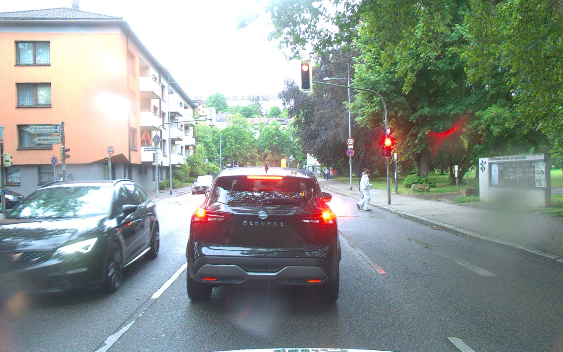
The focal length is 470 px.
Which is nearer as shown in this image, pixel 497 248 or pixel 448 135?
pixel 497 248

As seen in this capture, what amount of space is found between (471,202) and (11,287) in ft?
60.0

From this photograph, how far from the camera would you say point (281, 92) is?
64.2 metres

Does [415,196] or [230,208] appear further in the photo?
[415,196]

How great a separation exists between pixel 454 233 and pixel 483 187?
8799 millimetres

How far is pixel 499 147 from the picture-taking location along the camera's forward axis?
32190 mm

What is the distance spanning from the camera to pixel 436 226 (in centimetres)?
1474

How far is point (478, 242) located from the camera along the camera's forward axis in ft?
36.7

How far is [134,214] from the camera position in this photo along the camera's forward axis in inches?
291

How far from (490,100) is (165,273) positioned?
28177 millimetres

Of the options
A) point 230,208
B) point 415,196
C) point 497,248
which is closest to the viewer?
point 230,208

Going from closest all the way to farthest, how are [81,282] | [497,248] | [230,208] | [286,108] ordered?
1. [230,208]
2. [81,282]
3. [497,248]
4. [286,108]

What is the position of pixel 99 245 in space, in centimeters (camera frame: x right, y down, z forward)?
(-243, 90, 615)

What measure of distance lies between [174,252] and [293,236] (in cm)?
493

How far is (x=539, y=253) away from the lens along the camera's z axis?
29.8 feet

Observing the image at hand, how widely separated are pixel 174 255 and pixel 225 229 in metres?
4.29

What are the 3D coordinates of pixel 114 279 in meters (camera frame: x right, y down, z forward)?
(-2.31, 1.37, 6.39)

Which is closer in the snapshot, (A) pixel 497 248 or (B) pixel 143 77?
(A) pixel 497 248

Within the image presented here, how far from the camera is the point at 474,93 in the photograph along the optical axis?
36.2 m

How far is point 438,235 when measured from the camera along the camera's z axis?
1226 cm

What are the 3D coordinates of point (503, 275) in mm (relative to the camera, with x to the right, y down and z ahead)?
(3413, 1532, 7431)

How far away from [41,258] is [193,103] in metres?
67.4

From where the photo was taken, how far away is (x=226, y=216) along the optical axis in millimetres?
5111
